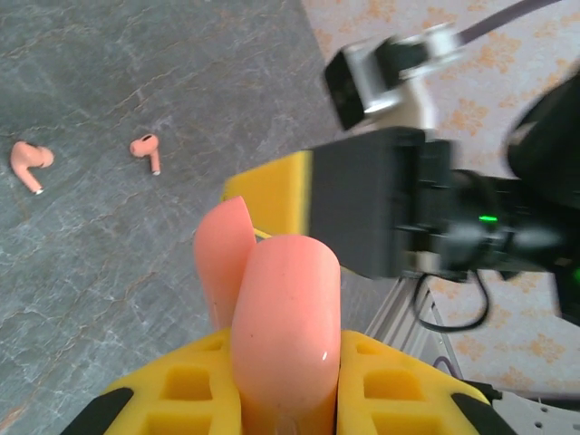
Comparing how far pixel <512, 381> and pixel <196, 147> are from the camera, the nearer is pixel <196, 147>.
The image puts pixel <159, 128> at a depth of twelve inches.
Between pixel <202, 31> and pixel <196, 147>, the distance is five inches.
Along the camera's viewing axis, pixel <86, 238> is ten inches out.
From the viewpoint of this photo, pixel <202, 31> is fifteen inches away.
